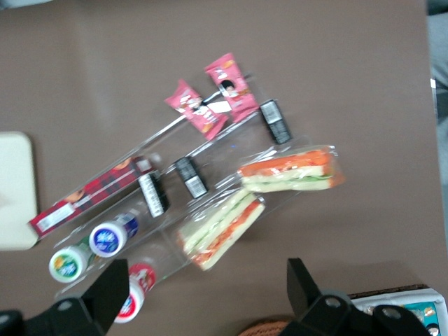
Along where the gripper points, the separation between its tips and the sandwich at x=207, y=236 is 203 millimeters.
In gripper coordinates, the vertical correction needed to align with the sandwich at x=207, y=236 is 65 millimeters down.
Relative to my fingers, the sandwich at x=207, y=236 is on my left.
